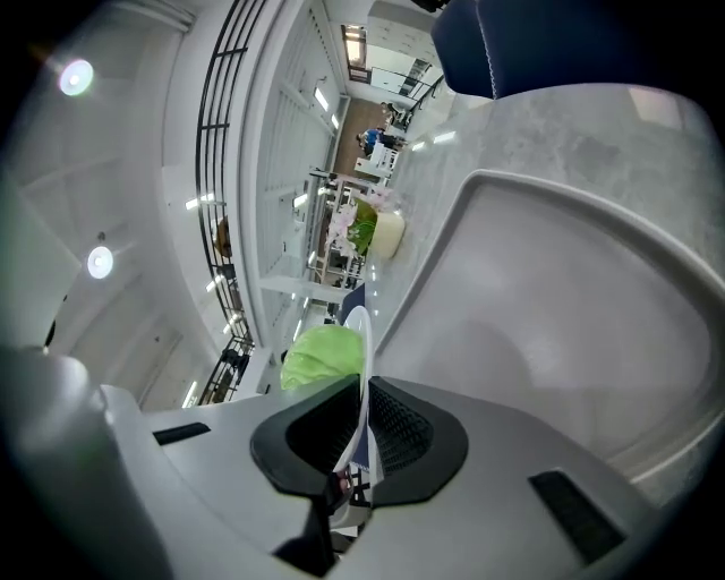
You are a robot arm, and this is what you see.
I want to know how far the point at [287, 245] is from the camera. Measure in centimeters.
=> 263.9 cm
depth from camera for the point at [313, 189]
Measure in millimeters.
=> 2264 mm
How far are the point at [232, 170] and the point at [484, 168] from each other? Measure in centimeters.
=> 300.1 cm
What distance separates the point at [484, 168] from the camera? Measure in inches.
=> 6.6 in
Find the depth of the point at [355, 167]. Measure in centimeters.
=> 521.1 cm
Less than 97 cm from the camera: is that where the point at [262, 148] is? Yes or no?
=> no
